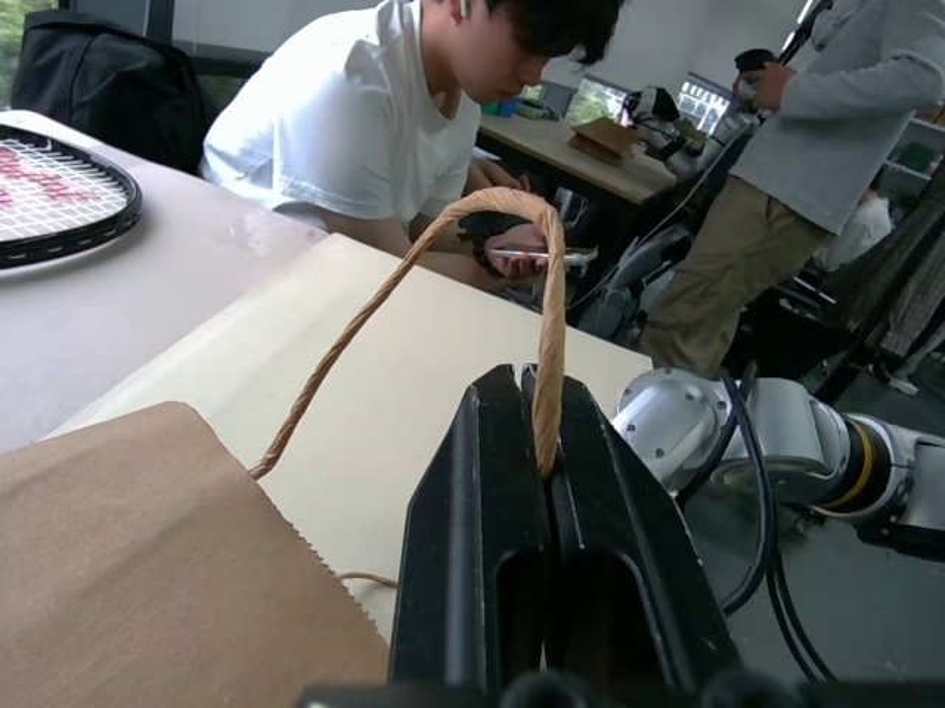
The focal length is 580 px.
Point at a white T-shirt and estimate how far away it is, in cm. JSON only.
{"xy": [335, 126], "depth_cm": 72.4}
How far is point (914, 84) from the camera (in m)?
1.092
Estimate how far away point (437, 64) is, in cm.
79.7
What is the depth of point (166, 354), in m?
0.386
